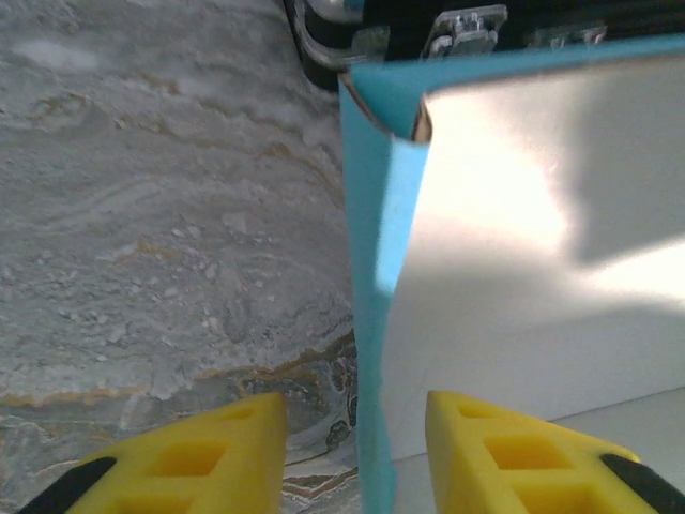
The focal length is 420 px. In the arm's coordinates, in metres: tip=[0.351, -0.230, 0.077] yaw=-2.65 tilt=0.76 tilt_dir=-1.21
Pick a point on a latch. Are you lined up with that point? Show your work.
Latch: at (467, 31)
Spot straight below the gripper: (333, 406)
Offset right in the image: about 0.040 m
Offset up in the image: about 0.118 m
Image right, in the arm's axes = (cos(yaw), sin(yaw)) = (cos(-2.65), sin(-2.65)) = (-0.882, -0.472)
Image up, in the arm's axes = (-sin(yaw), cos(yaw)) = (0.472, -0.882)
Move = offset right * image right + offset up * image up = 0.040 * (-0.882, -0.472) + 0.118 * (0.472, -0.882) = (0.020, -0.123) m
New position = tip + move = (0.351, -0.230) + (0.020, -0.123) = (0.371, -0.353) m
Distance to move = sqrt(0.020^2 + (-0.123)^2) = 0.125 m
Lined up (within 0.02 m)? 0.125 >= 0.02, so no
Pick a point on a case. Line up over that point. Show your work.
Case: at (338, 34)
Spot straight below the gripper: (333, 406)
Offset right in the image: about -0.003 m
Offset up in the image: about 0.113 m
Image right, in the arm's axes = (cos(yaw), sin(yaw)) = (cos(-2.65), sin(-2.65)) = (-0.882, -0.472)
Image up, in the arm's axes = (-sin(yaw), cos(yaw)) = (0.472, -0.882)
Move = offset right * image right + offset up * image up = -0.003 * (-0.882, -0.472) + 0.113 * (0.472, -0.882) = (0.056, -0.098) m
New position = tip + move = (0.351, -0.230) + (0.056, -0.098) = (0.407, -0.328) m
Distance to move = sqrt(0.056^2 + (-0.098)^2) = 0.113 m
Lined up to begin with (within 0.02 m)? 0.113 >= 0.02, so no
